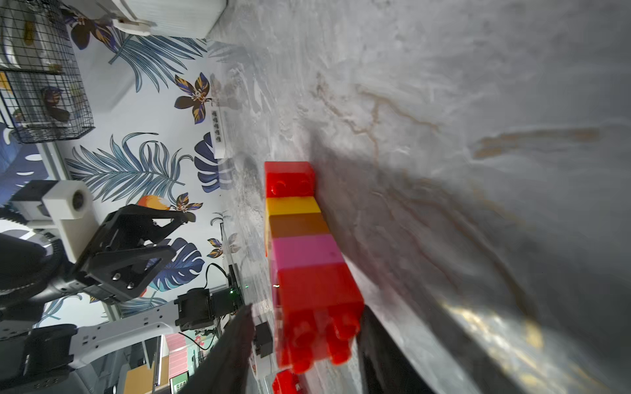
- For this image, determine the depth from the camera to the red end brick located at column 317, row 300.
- 8.2 centimeters
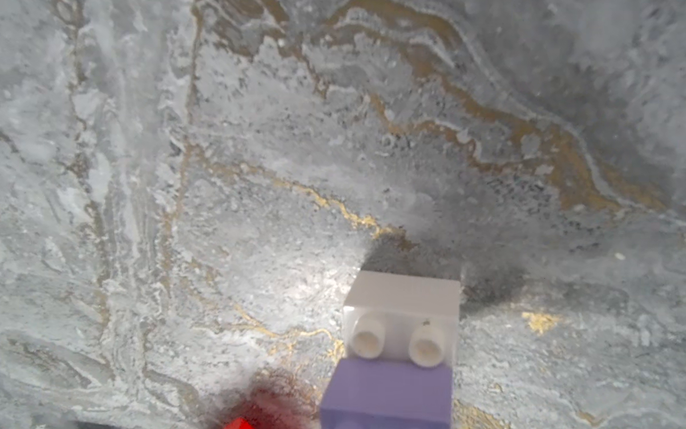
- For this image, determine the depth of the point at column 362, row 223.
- 11.6 centimeters
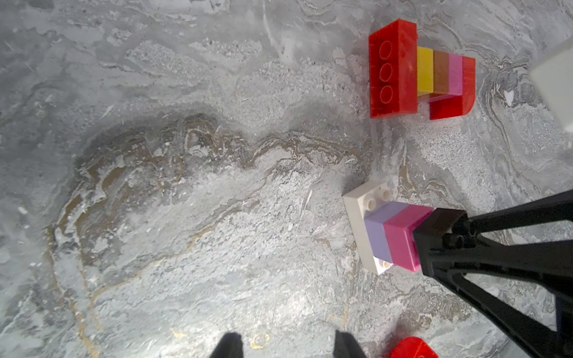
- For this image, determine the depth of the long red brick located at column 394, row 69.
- 21.9 centimeters
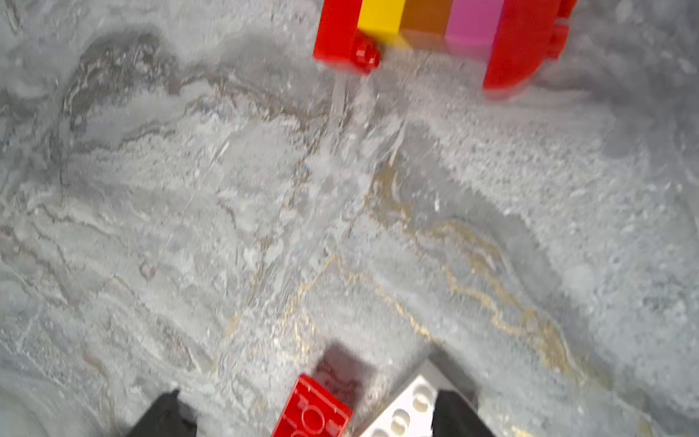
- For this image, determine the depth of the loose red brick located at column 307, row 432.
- 22.7 centimeters
